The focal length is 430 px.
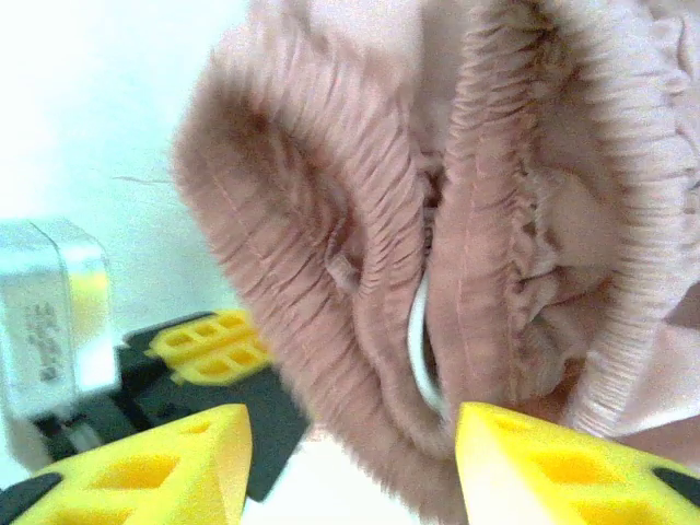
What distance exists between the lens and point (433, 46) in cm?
14.5

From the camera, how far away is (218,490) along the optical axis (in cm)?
7.4

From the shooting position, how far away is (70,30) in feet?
0.545

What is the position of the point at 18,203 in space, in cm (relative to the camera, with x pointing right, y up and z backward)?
(-15.8, 2.9, -20.5)

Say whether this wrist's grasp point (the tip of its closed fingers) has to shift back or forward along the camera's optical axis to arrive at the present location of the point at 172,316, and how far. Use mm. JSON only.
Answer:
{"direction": "forward", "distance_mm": 125}

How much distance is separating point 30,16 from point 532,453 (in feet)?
0.728

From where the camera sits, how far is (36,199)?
0.665 ft

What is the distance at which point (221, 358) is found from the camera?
162 mm

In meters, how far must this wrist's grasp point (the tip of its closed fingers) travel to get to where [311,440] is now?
0.158

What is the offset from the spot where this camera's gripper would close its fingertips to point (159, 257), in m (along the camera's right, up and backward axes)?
(-0.090, 0.038, -0.111)

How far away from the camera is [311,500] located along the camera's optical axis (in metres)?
0.260

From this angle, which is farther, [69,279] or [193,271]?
[193,271]

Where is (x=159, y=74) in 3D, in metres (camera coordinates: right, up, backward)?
(-0.073, 0.074, -0.168)

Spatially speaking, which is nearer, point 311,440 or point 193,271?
point 193,271

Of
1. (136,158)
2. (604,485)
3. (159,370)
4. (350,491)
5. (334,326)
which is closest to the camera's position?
(604,485)

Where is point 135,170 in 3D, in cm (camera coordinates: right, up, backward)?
(-9.2, 4.1, -18.7)

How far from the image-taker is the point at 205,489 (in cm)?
6.8

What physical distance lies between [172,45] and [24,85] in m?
0.072

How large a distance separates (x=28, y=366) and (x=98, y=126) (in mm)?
119

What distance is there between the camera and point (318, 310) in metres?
0.124

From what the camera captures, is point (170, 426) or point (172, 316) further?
point (172, 316)

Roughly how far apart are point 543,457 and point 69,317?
0.353 ft

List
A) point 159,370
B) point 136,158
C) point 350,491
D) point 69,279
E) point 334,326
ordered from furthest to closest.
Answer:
point 350,491 → point 136,158 → point 159,370 → point 334,326 → point 69,279

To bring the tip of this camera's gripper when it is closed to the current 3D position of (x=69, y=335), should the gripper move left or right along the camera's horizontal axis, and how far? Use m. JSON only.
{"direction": "left", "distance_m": 0.070}

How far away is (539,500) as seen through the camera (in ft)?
0.183

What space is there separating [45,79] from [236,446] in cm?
17.8

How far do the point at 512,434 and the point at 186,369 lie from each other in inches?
4.64
